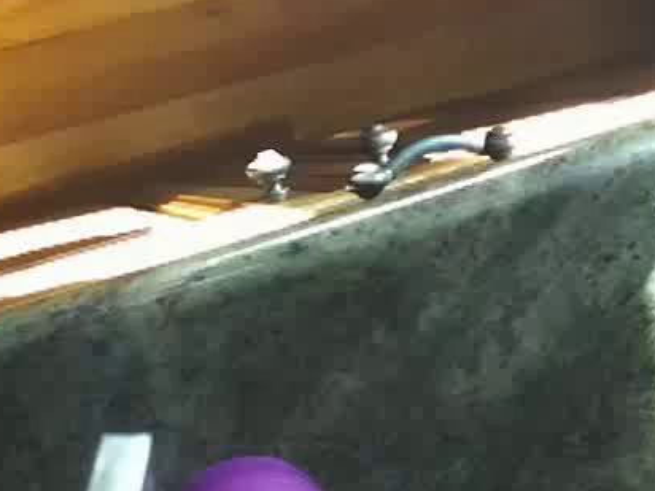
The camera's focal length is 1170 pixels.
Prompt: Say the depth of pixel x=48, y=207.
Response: 1.35 metres

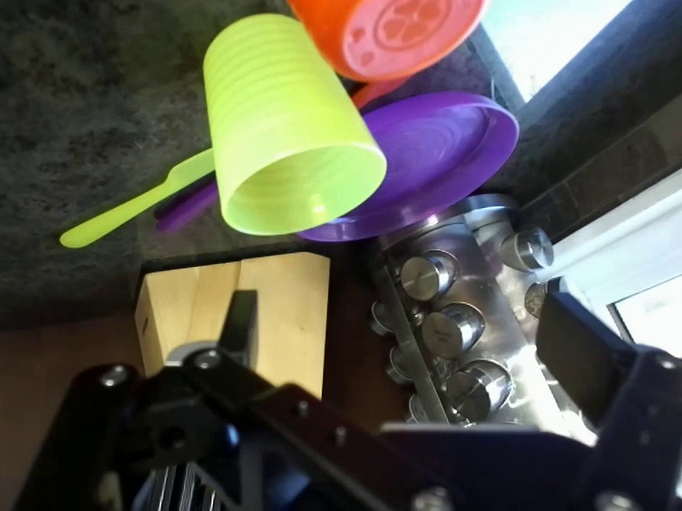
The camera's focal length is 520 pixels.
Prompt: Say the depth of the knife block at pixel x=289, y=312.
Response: 0.48 metres

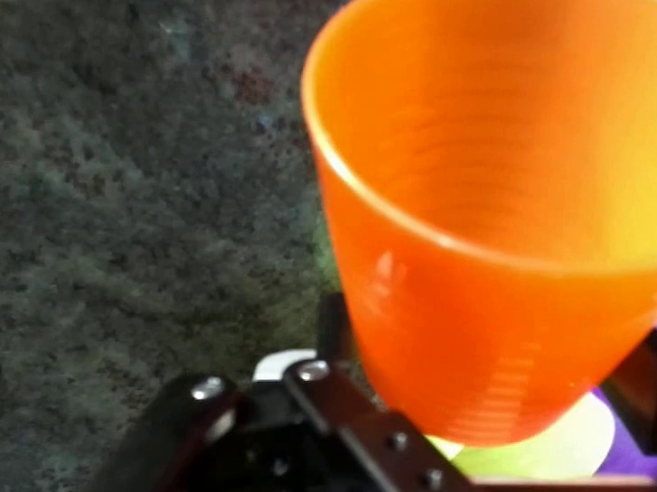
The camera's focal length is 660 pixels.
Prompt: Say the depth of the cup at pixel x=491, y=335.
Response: 0.10 metres

